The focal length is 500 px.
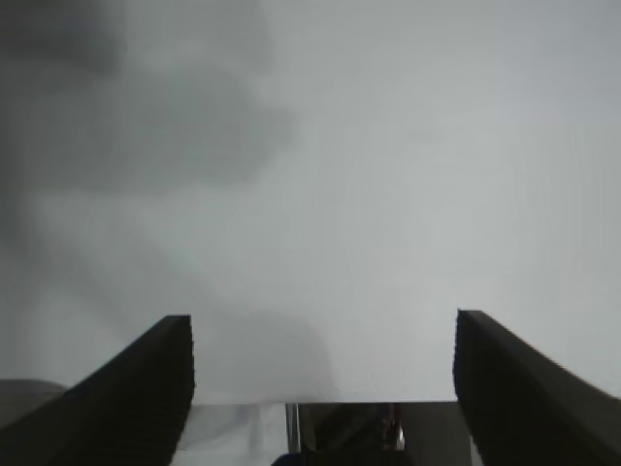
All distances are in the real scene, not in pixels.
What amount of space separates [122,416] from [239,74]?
0.22 m

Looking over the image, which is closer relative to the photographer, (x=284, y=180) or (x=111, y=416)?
(x=111, y=416)

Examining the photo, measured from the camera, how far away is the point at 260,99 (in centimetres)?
28.0

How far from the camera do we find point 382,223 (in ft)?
1.02

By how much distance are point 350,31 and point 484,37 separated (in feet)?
0.24

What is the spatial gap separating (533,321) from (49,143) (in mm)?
317

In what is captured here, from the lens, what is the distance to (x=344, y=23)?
0.27m

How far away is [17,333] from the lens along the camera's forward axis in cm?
32.4

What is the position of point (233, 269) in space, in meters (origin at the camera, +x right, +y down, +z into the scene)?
(-0.051, 0.029, 0.316)

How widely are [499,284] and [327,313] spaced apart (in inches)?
4.43

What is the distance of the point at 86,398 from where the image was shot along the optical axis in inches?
3.26

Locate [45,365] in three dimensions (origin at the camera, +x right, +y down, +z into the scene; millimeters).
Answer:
(-176, 93, 331)

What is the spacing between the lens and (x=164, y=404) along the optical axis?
103mm

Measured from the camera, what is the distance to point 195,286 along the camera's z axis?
318 millimetres

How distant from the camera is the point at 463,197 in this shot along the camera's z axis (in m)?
0.31

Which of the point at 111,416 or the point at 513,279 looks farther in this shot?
the point at 513,279

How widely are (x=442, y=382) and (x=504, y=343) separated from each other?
265mm

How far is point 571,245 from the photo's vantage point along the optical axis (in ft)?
1.04

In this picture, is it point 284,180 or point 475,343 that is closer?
point 475,343

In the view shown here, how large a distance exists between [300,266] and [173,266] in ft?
0.26

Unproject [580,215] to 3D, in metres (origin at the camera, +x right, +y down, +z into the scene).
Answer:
(0.165, -0.005, 0.312)
